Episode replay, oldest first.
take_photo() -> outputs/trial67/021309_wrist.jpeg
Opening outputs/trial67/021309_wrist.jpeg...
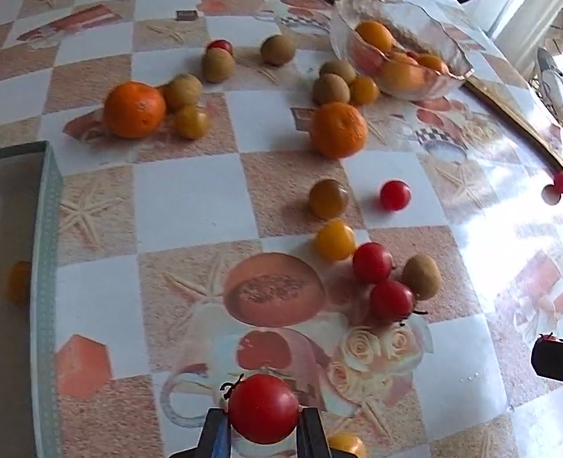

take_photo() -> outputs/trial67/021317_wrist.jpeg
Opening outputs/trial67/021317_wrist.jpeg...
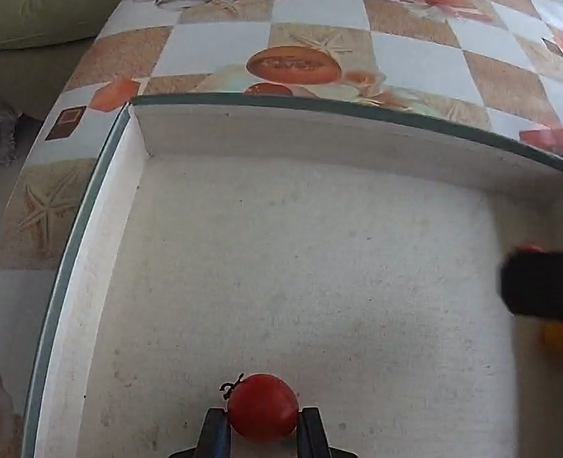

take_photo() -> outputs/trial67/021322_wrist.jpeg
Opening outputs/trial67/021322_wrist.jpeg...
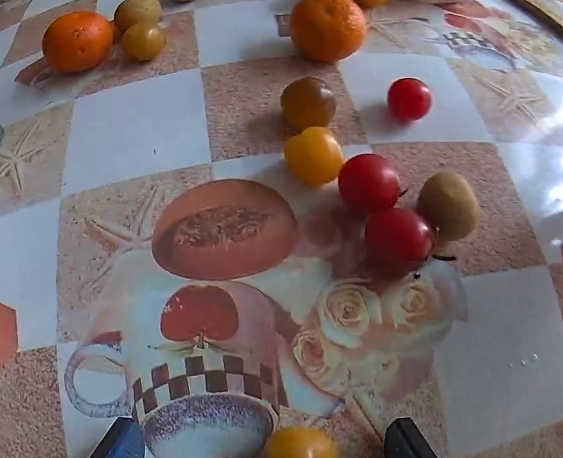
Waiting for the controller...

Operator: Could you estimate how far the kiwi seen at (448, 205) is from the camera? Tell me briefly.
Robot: Somewhere near 0.126m.
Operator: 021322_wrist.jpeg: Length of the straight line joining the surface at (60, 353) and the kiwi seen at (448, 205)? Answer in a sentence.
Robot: That's roughly 0.145m.
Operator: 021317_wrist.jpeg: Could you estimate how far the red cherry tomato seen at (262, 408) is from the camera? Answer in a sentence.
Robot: It's roughly 0.104m from the lens.
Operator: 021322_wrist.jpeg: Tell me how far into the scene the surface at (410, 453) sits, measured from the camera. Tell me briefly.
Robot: Somewhere near 0.084m.
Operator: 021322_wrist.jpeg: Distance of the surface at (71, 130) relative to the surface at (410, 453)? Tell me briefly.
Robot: 0.188m
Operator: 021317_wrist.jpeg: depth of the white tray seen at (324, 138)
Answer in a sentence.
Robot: It's 0.166m away.
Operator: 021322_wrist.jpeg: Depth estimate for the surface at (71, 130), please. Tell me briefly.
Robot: Somewhere near 0.166m.
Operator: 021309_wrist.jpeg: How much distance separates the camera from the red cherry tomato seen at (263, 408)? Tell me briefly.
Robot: Maybe 0.104m.
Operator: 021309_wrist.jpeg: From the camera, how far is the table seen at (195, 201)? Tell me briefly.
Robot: Estimated at 0.219m.
